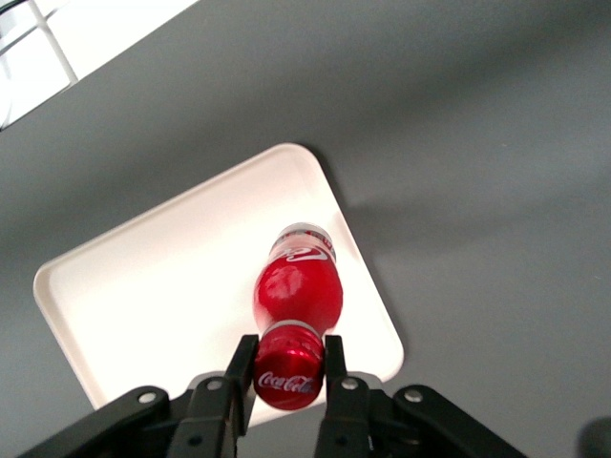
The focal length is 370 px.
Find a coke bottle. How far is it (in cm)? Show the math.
Pixel: (298, 286)
Edges: (255, 316), (338, 316)
Size in pixels = 338 - 255 = 83 px
Real size: about 4.1 cm
Distance from the camera = focal length * real size / size in pixels = 370 * 4.1 / 83 = 18.3 cm
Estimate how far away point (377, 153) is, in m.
0.35
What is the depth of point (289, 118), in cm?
35.5
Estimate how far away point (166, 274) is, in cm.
39.6
